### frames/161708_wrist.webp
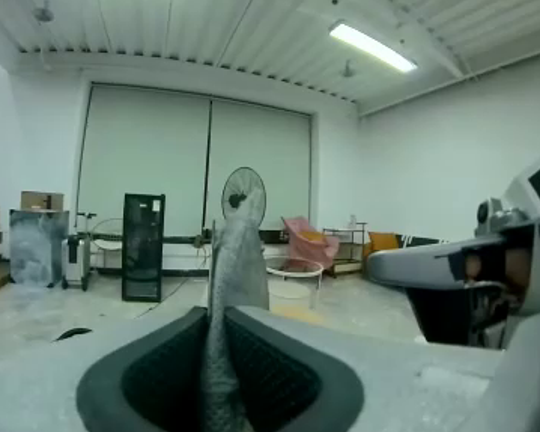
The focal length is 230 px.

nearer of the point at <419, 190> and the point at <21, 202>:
The point at <21, 202>
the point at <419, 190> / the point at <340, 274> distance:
5.7 feet
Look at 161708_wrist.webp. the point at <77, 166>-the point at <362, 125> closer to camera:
The point at <77, 166>
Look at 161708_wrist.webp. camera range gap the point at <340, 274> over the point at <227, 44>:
4.3 feet
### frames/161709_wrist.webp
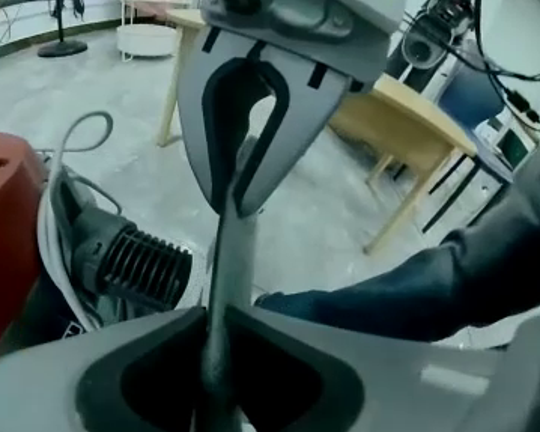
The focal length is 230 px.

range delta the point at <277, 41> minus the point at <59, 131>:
-1.6 feet
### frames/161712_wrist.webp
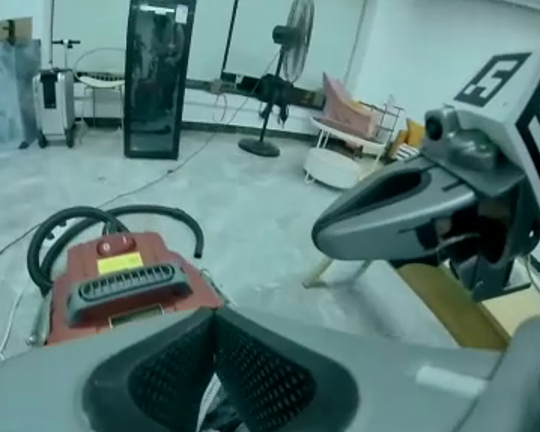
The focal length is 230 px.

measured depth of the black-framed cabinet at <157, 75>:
3.7 feet
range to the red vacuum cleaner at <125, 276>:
0.7 feet
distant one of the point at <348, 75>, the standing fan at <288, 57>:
The point at <348, 75>
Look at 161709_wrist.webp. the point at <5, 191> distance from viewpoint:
0.2 feet
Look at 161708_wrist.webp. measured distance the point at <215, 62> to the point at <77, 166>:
7.9 feet
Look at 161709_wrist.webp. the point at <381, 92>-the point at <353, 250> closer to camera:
The point at <381, 92>
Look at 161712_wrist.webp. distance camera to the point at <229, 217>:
3.8 feet
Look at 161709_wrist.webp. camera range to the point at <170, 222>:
2.0 feet
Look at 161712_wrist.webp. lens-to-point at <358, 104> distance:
8.7 feet
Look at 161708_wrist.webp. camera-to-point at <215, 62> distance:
8.9 feet
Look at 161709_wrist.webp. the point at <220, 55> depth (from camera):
0.4 feet
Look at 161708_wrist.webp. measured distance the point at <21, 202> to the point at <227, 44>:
10.9 feet
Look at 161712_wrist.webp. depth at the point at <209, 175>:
4.9 feet
